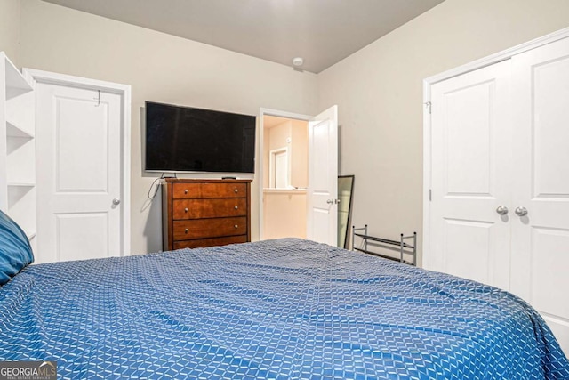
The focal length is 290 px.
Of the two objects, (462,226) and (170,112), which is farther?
(170,112)

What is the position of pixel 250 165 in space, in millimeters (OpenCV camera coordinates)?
(-421, -295, 3572)

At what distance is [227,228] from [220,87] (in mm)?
1685

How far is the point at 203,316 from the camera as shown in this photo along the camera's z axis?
31.3 inches

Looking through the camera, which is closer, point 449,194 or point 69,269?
point 69,269

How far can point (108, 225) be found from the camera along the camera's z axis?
2.88 m

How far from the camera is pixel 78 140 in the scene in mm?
2756

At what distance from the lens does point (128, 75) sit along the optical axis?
2918 millimetres

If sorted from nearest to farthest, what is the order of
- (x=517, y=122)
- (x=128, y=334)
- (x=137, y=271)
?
(x=128, y=334) < (x=137, y=271) < (x=517, y=122)

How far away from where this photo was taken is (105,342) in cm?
64

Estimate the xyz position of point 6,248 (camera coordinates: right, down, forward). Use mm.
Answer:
(-1060, 224, 1108)

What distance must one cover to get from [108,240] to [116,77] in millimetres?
1610

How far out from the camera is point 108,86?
9.21 feet

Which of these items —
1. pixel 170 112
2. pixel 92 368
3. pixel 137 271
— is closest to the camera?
pixel 92 368

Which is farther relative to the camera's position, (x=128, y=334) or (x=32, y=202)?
(x=32, y=202)

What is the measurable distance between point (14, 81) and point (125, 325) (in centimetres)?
240

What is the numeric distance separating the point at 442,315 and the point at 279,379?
0.51 meters

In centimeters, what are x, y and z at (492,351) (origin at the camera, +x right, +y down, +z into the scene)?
(51, 40, 71)

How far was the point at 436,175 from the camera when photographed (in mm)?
2641

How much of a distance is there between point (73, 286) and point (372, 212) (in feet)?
9.35

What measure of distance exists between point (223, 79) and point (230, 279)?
2.90 m

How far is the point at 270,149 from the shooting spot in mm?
6996

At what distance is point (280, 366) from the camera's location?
571mm
